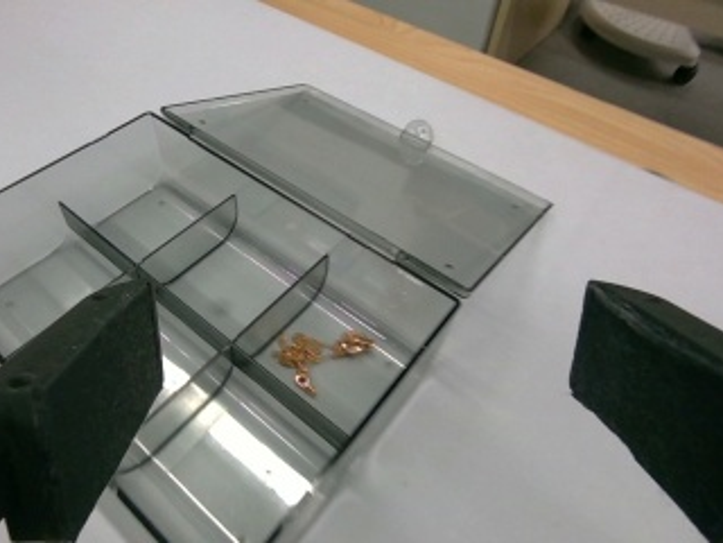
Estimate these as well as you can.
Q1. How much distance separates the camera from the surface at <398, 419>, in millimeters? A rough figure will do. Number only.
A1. 198

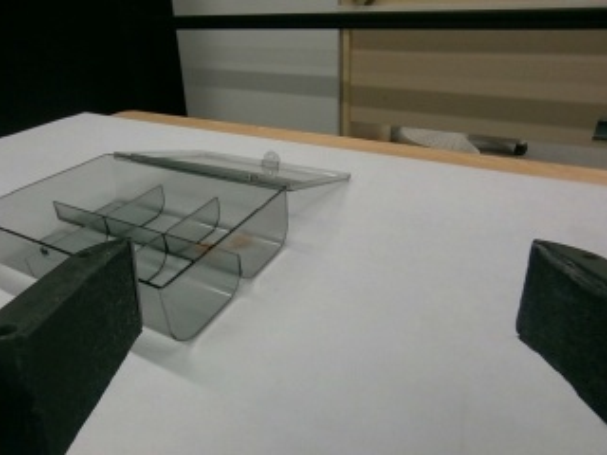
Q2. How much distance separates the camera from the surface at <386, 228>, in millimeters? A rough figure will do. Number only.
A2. 315

